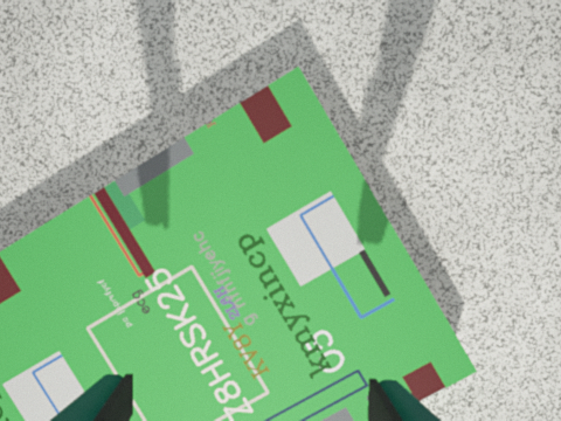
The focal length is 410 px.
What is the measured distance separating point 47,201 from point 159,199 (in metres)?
0.067

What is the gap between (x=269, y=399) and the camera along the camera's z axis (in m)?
0.173

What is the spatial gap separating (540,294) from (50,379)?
0.223 m

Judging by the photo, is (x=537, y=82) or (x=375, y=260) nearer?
(x=375, y=260)

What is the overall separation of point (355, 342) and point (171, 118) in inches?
5.06

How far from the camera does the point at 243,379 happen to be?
0.564 feet

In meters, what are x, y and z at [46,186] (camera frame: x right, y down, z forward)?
(-0.113, -0.012, 0.190)

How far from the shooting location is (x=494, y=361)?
0.198 m

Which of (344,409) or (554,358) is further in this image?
(554,358)

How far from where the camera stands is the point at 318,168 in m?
0.166

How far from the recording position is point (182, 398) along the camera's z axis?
17.2 cm

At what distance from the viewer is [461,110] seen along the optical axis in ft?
0.621

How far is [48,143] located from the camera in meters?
0.188

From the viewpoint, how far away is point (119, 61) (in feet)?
0.611

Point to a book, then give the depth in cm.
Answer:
(198, 289), 16.9 cm

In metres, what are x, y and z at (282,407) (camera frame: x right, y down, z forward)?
(0.000, 0.083, 0.173)

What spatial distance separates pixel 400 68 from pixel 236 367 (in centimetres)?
15.0
